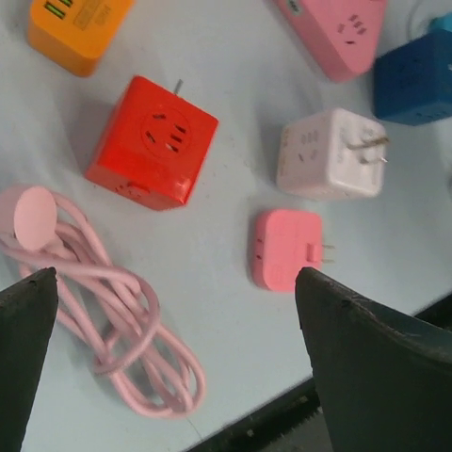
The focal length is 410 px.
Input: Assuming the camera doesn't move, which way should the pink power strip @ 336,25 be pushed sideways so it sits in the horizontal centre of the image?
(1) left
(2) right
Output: (1)
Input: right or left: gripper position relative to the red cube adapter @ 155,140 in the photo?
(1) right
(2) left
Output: (1)
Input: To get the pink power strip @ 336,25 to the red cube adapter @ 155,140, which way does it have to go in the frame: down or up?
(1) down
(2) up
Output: (1)
